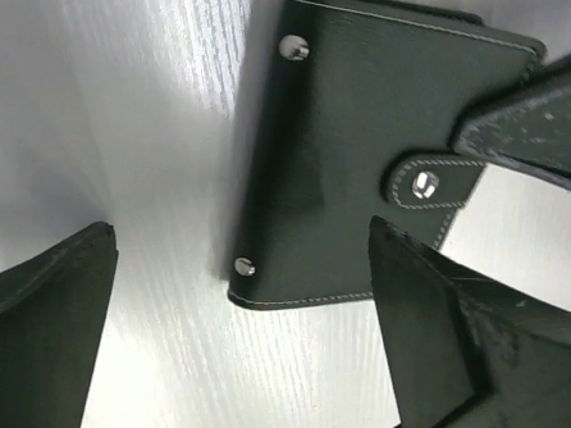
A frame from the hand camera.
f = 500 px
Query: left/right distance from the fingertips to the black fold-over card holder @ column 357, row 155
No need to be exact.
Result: Right: 37mm.
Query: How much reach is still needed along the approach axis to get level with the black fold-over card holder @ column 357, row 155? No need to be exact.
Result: About 24mm.
